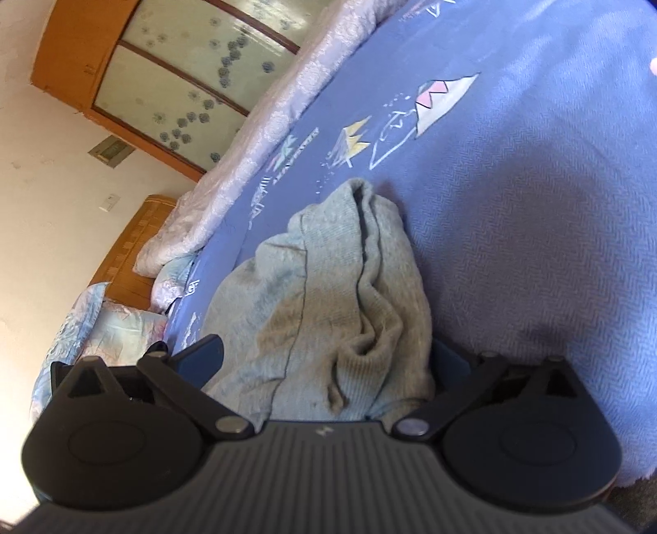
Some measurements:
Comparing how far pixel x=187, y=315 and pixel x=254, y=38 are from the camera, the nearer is pixel x=187, y=315.
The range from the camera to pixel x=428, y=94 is 272 millimeters.
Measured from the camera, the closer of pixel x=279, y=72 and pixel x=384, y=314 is pixel x=384, y=314.
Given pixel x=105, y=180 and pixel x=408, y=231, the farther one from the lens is pixel x=105, y=180.
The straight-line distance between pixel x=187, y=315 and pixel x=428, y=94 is 777 millimeters.
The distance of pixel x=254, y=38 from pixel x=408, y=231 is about 2157 millimeters.
